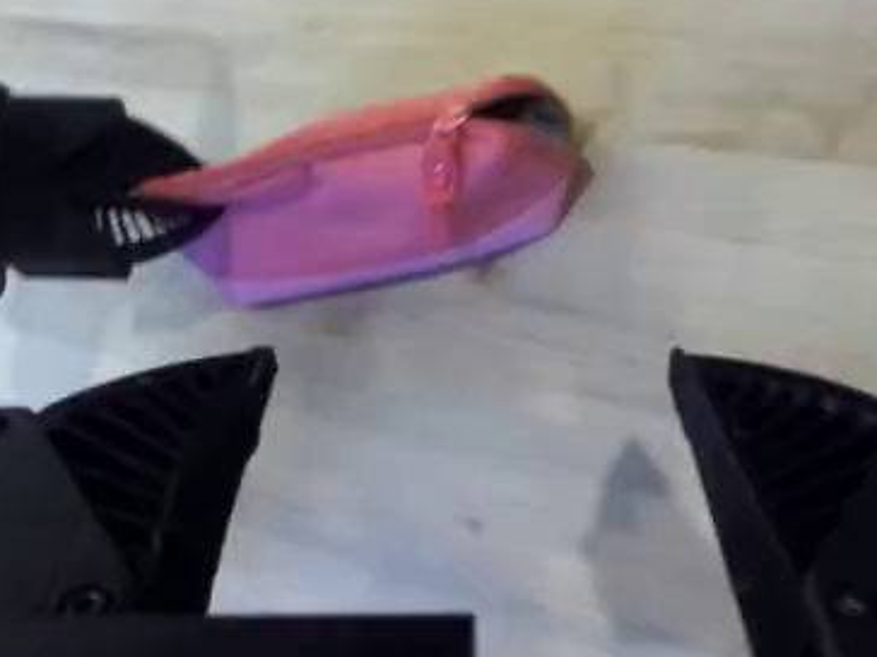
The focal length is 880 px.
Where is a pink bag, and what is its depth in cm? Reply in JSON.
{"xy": [418, 184], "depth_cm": 41.7}
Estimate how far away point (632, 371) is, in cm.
43.0
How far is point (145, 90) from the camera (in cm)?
60.5
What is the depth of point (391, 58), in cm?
53.4
